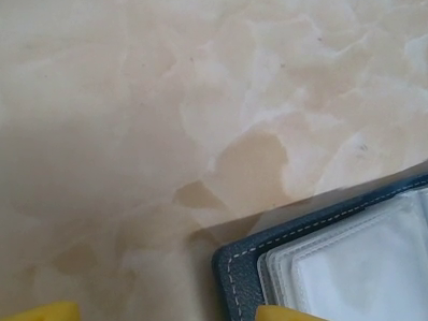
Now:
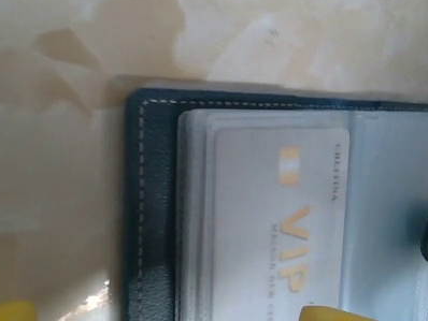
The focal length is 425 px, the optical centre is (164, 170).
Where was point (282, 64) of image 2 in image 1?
[375, 173]
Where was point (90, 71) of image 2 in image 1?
[218, 212]
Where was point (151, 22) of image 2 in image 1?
[260, 161]
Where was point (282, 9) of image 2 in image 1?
[367, 126]
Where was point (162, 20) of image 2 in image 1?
[269, 158]
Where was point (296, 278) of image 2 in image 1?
out of view
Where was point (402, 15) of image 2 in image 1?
out of view
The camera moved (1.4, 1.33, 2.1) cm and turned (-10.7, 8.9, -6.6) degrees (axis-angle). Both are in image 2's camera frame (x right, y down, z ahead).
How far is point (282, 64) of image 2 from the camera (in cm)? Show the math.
Same point in image 1: (375, 173)
Lens distortion: small
Without the rotation = (375, 173) rotated by (10.7, -8.9, 6.6) degrees = (303, 115)
Disparity in y = 115 - 64 = 51 px
Pixels from centre = 115 - 170 = -55 px
Depth = (focal length * move down - pixels from centre * move ahead) / disparity = (425 * 1.33 - (-55) * 2.1) / 51 = (565.25 - (-115.5)) / 51 = 680.75 / 51 = 13.3 cm
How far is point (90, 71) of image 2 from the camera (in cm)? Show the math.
Same point in image 1: (218, 212)
Lens distortion: small
Without the rotation = (218, 212) rotated by (10.7, -8.9, 6.6) degrees = (151, 134)
Disparity in y = 134 - 71 = 63 px
Pixels from centre = 134 - 170 = -36 px
Depth = (focal length * move down - pixels from centre * move ahead) / disparity = (425 * 1.33 - (-36) * 2.1) / 63 = (565.25 - (-75.6)) / 63 = 640.85 / 63 = 10.2 cm
